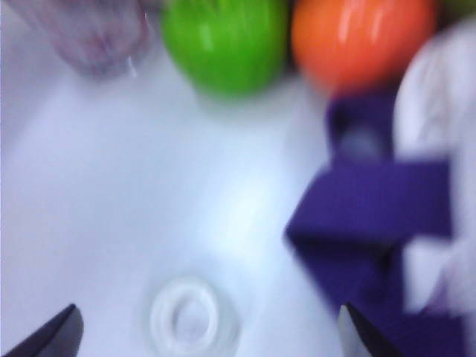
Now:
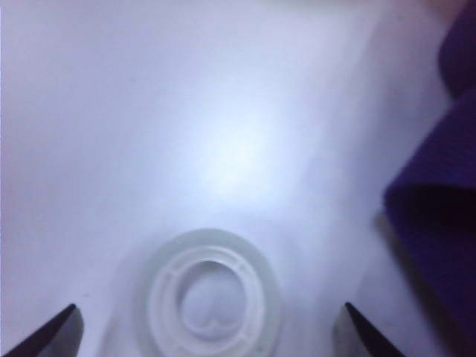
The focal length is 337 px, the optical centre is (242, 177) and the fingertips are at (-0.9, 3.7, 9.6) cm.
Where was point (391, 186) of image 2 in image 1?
[288, 228]
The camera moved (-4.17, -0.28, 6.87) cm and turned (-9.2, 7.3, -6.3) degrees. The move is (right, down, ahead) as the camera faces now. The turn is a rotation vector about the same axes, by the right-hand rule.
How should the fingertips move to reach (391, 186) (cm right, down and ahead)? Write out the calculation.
Match in image 1: (288, 228)
Lens distortion: small
Without the rotation = (288, 228) rotated by (9.2, -7.3, 6.3) degrees = (242, 176)
Disparity in x = 242 - 391 = -149 px
Pixels from centre = 242 - 242 = 0 px
Depth = (focal length · move right - pixels from centre · move ahead) / disparity = (337 · (-4.17) - 0 · 6.87) / (-149) = (-1405.29 - 0) / (-149) = -1405.29 / (-149) = 9.4 cm
Right of the camera = (x - centre x) · depth / focal length = (391 - 242) · 9.4 / 337 = 4.2 cm
Down from the camera = (y - centre y) · depth / focal length = (186 - 177) · 9.4 / 337 = 0.3 cm
From the fingertips = (right, down, depth) - fingertips = (4.2, 0.3, 9.4) - (-0.9, 3.7, 9.6) = (5.1, -3.4, -0.2) cm
Would closing now pinch that exact spot? no
